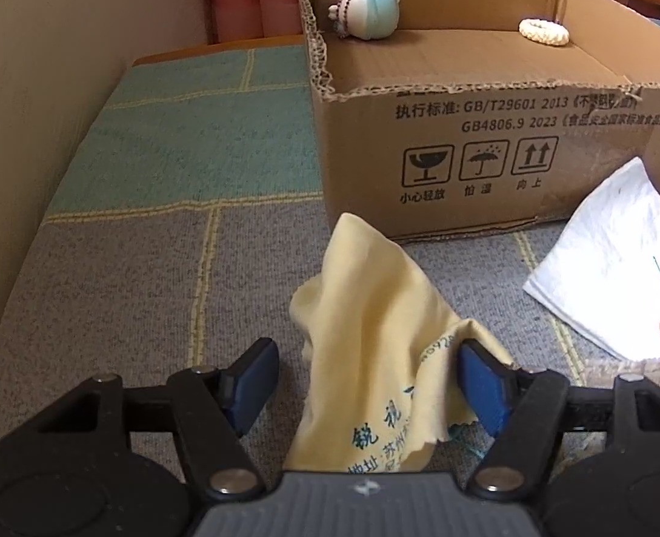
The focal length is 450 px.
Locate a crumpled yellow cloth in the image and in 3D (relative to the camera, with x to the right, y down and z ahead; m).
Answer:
[372,337], at (0.013, 0.022, 0.143)

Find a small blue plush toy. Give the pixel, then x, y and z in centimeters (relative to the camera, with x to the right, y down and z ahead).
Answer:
[369, 11], at (2.7, -19.2, 29.9)

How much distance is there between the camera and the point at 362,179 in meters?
0.17

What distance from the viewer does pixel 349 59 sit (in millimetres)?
300

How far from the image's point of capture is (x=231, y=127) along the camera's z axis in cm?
27.3

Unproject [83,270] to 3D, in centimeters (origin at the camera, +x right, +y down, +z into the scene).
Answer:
(-12.3, 0.2, 20.1)

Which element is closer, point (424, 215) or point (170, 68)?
point (424, 215)

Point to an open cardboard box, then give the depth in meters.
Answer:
[523, 137], 0.162 meters

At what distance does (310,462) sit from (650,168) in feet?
0.68

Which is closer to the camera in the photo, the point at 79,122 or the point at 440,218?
the point at 440,218

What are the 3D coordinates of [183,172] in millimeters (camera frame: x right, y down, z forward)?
(-84, -54, 245)

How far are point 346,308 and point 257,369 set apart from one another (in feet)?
0.11

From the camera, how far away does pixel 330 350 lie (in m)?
0.14

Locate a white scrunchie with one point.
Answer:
[545, 32]

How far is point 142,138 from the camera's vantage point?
0.27 metres

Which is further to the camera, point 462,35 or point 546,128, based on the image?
point 462,35

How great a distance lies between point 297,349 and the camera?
0.17 metres

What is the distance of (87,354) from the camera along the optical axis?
171 mm

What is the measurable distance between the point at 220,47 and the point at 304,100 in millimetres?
144

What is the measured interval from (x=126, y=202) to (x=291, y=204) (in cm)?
9.5

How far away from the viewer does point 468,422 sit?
0.441 ft
